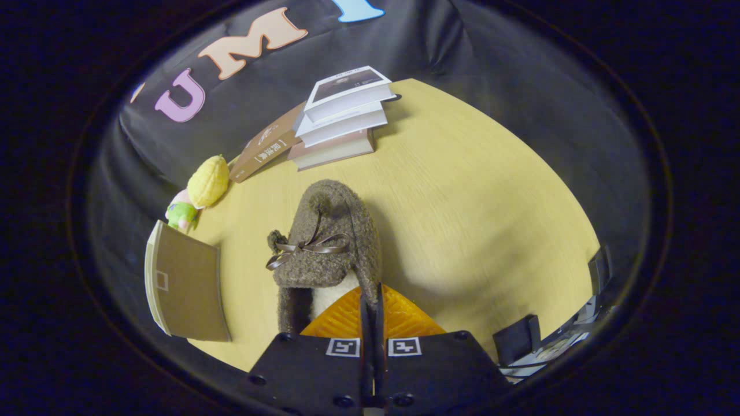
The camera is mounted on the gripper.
yellow wooden table (x, y) - (x=474, y=190)
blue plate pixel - No blue plate in this image.
brown book pixel - (x=267, y=145)
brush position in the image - Not in view.
pixel (x=391, y=189) distance to camera - 0.276 m.
